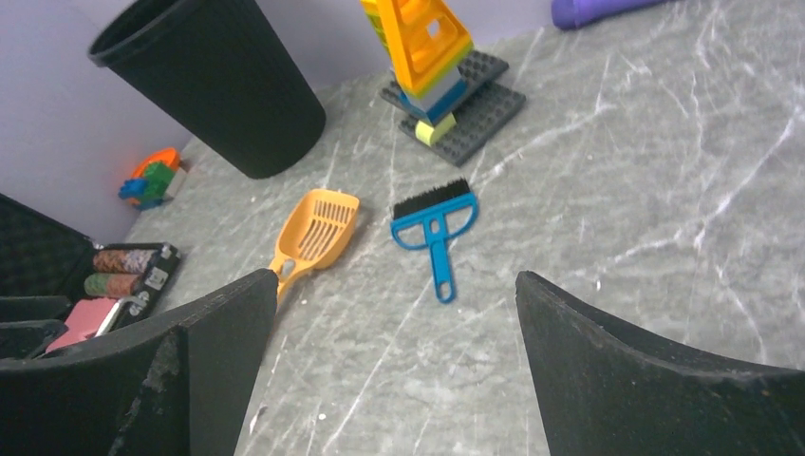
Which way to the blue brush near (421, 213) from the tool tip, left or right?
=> Right.
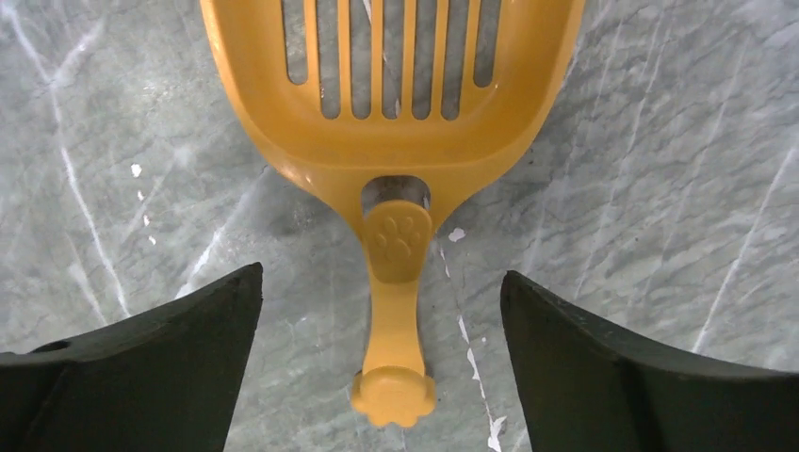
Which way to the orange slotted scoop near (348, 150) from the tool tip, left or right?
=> Left.
